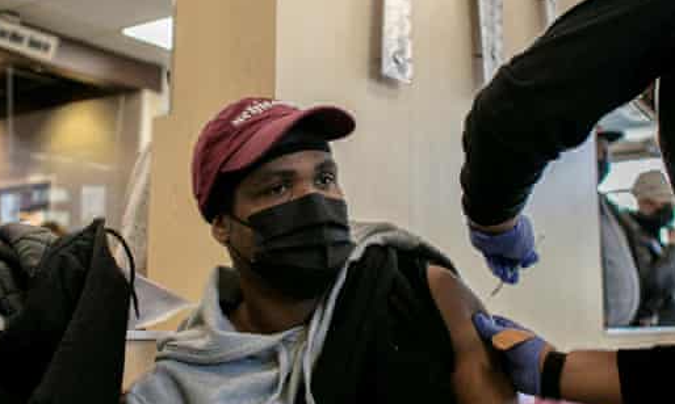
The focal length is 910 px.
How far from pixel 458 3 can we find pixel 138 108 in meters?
4.75

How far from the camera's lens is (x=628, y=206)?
3959 millimetres

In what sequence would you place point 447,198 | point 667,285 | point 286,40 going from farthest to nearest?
point 667,285, point 447,198, point 286,40

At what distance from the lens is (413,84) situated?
8.16 ft

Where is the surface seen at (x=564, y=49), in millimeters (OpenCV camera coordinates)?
(265, -179, 1053)

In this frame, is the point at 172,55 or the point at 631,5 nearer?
the point at 631,5

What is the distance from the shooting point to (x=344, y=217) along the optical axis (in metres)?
1.72

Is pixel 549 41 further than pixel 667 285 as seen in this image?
No

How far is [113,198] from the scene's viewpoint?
7258 millimetres

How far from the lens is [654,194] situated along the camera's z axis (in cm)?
382

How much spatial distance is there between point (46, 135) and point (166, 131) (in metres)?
5.61

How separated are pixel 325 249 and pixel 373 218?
1.94 feet

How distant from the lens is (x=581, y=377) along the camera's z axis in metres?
1.29

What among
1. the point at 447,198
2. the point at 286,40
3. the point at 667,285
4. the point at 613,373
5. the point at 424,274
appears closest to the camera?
the point at 613,373

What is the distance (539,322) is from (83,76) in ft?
14.9

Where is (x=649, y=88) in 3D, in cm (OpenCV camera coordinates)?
(42, -15, 120)

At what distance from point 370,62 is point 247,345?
3.23 ft

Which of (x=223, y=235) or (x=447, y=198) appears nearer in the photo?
(x=223, y=235)

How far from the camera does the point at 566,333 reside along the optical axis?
3180mm

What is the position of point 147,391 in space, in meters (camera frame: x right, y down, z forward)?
(-0.32, 0.32, 1.55)

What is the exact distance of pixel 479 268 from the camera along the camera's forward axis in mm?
2634

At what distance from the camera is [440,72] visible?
8.65 feet

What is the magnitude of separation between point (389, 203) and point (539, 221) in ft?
3.00
